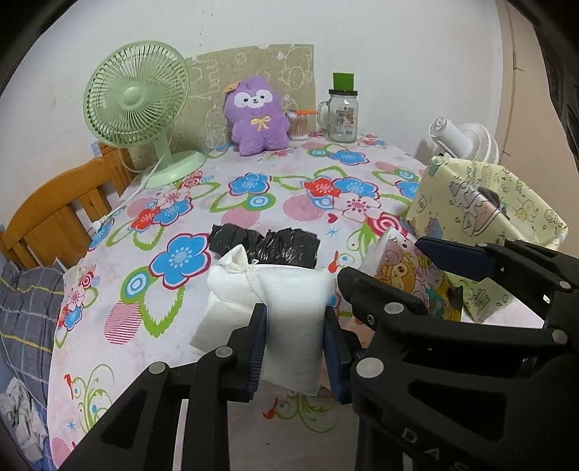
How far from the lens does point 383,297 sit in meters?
0.081

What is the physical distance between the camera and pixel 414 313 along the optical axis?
0.066 m

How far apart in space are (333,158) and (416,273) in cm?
37.5

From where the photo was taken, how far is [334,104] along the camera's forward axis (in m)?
0.444

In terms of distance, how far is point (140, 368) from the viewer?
14.8cm

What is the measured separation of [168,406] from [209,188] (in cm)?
36.9

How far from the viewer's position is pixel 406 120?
0.632 m

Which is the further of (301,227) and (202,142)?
(202,142)

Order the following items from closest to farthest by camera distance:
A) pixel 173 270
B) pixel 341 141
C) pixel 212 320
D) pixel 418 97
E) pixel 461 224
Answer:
pixel 212 320 → pixel 461 224 → pixel 173 270 → pixel 341 141 → pixel 418 97

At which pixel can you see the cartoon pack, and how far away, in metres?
[409,275], 0.112 metres

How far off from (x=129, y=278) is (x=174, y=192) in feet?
0.685

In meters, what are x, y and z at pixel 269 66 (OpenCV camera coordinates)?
(-0.061, -0.499, 0.437)

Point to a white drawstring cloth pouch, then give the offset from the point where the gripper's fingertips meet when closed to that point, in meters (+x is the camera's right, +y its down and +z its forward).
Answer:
(282, 290), offset (-0.005, -0.016, -0.017)

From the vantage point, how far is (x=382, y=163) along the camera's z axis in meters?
0.407

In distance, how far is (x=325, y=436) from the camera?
113 mm

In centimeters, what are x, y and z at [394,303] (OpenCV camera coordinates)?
(3.6, 1.8, 7.1)

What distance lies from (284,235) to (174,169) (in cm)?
37.0

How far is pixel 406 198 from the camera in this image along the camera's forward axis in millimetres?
311

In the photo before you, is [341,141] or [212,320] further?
[341,141]
